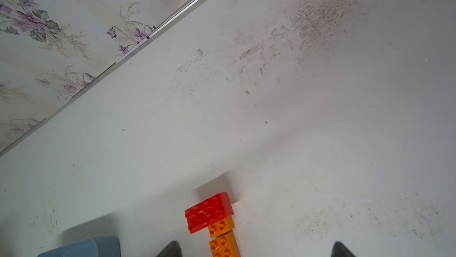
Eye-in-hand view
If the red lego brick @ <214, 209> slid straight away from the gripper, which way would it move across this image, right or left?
left
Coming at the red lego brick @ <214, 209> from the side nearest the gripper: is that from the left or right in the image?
right
